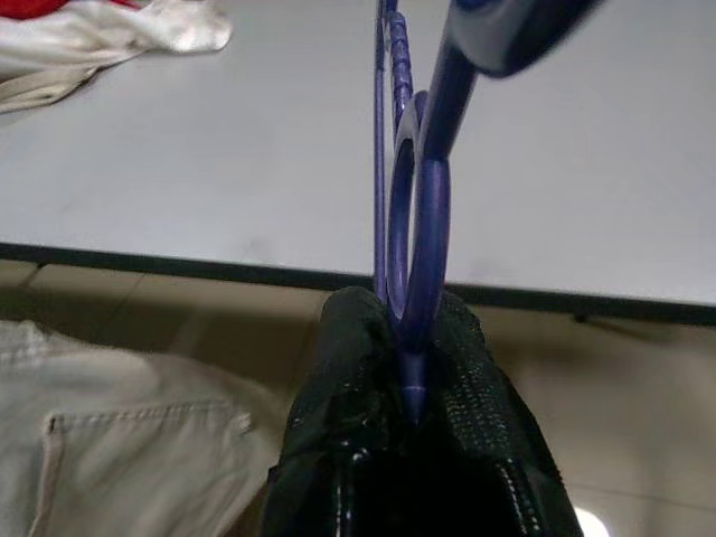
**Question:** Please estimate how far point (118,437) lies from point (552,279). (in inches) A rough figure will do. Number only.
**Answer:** 10

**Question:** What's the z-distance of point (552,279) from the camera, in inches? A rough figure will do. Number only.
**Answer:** 10

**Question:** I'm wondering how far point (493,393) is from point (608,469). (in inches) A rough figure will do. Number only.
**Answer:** 38

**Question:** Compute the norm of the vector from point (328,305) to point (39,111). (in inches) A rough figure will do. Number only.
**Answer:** 20

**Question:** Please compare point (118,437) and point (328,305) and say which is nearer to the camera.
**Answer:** point (328,305)

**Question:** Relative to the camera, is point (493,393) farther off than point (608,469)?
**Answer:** No

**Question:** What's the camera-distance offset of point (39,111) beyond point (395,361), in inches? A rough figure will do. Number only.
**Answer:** 15

